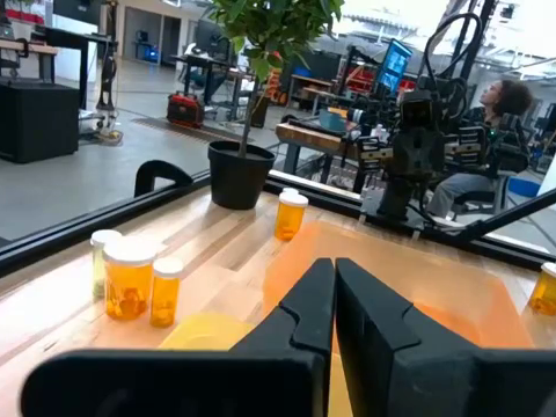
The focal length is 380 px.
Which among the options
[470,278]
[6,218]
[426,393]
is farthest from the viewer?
[6,218]

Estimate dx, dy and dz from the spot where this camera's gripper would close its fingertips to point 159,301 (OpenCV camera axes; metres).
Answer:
(-0.128, 0.067, 0.249)

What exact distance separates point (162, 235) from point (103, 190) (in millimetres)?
2505

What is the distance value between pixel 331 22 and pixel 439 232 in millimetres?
432

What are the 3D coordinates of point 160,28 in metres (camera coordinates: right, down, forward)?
(-1.569, -2.419, 5.147)

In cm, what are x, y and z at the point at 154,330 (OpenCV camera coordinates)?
(-11.5, 11.4, 35.8)

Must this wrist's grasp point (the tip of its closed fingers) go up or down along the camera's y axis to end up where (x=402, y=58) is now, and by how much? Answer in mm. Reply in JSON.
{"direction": "up", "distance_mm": 1146}

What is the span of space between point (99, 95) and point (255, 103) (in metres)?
4.277

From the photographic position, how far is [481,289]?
1.491ft

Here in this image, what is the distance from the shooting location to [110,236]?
374 millimetres

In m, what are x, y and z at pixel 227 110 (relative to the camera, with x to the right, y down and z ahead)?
(-0.707, -1.394, 5.418)

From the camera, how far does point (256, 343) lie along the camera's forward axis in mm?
61

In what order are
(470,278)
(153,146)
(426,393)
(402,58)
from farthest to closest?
(153,146) > (402,58) > (470,278) > (426,393)

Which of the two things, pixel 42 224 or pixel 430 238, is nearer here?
pixel 430 238

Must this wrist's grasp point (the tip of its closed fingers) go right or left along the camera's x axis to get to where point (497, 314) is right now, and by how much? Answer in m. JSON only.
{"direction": "right", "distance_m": 0.241}

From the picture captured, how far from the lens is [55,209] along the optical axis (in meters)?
2.374

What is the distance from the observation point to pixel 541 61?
390.2 centimetres

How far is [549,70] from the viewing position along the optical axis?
391.2 centimetres

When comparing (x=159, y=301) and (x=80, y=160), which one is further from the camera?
(x=80, y=160)

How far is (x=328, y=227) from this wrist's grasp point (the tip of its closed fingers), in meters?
0.405

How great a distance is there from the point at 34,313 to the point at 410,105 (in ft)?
1.908

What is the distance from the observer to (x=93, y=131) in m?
3.878

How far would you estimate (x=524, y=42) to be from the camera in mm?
3937

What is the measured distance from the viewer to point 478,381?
0.035 m

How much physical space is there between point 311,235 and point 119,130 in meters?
4.321

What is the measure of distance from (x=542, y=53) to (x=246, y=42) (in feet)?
15.119

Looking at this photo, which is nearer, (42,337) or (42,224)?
(42,337)
